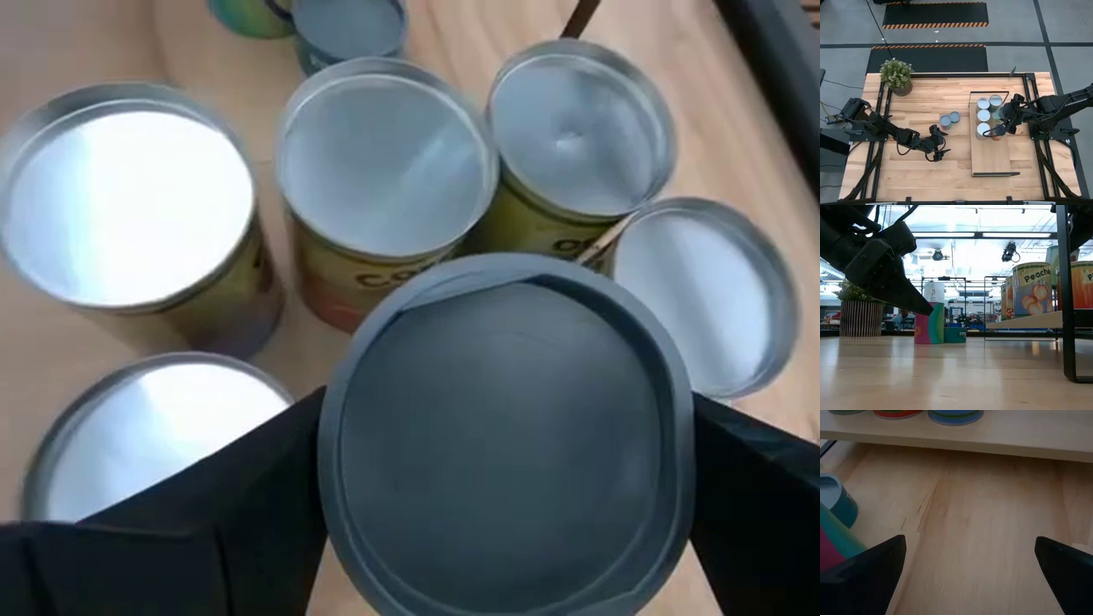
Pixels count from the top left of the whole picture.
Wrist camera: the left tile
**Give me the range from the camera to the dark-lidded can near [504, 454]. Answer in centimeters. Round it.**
9 centimeters

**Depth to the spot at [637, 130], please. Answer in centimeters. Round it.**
19 centimeters

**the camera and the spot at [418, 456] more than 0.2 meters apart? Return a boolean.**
false

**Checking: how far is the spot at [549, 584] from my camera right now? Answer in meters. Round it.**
0.09 meters

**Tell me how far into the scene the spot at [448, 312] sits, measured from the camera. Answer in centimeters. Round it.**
10 centimeters

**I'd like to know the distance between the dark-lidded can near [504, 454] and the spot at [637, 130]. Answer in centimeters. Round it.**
14 centimeters

